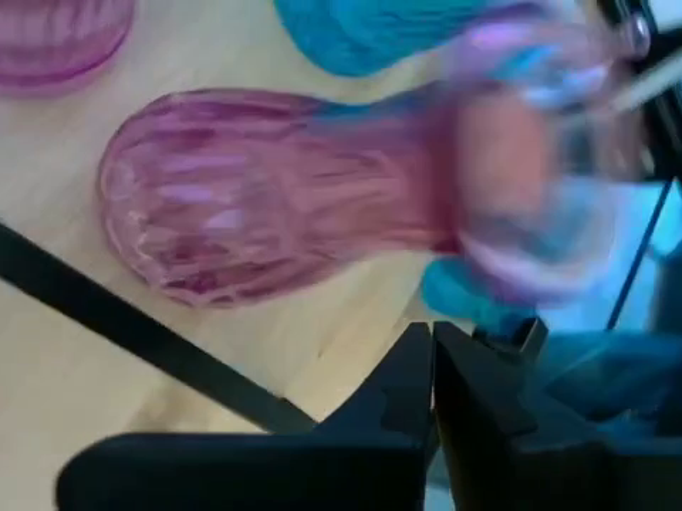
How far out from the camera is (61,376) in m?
0.284

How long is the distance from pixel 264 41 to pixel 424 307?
298 mm

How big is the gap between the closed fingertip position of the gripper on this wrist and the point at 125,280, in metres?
0.109

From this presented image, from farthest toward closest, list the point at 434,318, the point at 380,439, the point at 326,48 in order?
the point at 434,318 > the point at 326,48 > the point at 380,439

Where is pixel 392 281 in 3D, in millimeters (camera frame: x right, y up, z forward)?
(47, -23, 406)

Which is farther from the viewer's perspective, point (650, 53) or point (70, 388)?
point (650, 53)

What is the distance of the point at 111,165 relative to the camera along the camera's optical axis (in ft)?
0.502

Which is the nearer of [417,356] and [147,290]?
[417,356]

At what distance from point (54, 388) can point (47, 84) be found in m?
0.201

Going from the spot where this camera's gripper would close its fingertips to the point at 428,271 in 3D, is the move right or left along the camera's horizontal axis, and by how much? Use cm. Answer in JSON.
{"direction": "right", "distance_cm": 6.1}

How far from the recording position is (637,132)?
0.650 metres

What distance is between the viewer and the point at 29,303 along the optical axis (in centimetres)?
27.3

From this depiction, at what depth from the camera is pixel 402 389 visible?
0.069 metres

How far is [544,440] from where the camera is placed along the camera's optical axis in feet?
0.175

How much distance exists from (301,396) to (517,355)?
209 millimetres

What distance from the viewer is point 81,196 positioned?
154 mm

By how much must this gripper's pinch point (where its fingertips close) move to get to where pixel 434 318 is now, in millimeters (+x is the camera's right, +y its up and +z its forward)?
(69, -40, 327)

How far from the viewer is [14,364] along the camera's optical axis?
0.893 ft

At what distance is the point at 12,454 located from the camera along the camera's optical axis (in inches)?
10.79

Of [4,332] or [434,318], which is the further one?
[434,318]

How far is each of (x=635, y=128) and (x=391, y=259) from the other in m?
0.504

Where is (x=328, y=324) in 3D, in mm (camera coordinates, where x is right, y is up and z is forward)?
(-9, -56, 375)

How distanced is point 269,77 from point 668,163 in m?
0.726

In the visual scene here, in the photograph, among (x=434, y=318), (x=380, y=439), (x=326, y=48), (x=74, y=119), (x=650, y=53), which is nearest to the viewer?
(x=380, y=439)

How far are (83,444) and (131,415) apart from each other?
29 millimetres

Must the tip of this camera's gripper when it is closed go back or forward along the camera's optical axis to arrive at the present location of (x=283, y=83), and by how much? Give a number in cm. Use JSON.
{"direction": "forward", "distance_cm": 8.1}

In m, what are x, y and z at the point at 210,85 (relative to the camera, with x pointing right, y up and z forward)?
(-0.047, 0.062, 0.174)
